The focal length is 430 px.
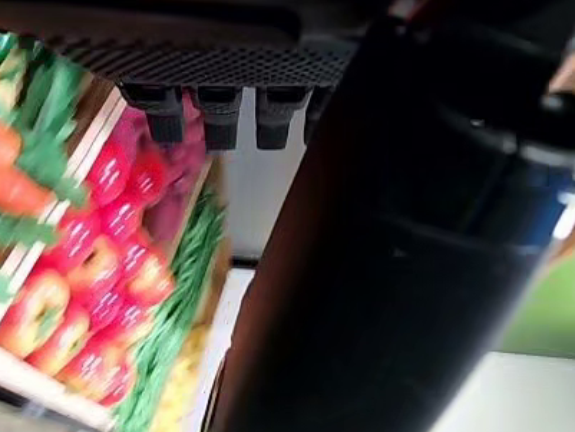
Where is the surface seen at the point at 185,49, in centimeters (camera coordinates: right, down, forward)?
(-1.6, -2.7, 6.8)

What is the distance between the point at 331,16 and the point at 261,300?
4.5cm

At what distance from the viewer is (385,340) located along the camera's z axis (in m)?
0.065

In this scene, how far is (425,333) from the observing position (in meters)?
0.064

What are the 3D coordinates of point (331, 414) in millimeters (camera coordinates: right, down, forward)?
(7, 31, 71)

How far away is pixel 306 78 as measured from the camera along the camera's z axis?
82mm

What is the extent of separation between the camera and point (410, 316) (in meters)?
0.063

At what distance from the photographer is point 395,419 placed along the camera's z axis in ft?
0.234

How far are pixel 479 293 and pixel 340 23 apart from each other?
40mm

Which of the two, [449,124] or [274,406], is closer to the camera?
[449,124]

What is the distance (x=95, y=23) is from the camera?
58 mm

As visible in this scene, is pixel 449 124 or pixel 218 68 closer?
pixel 449 124

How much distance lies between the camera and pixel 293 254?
0.219ft

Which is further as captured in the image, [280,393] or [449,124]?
[280,393]

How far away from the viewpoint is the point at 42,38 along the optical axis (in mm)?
64

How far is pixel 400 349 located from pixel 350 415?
0.015 metres

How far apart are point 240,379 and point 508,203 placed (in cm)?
5.3

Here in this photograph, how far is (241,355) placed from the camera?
8.0 cm

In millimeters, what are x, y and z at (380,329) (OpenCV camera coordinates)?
(13, 16, 65)

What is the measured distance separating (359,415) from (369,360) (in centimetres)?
1.1
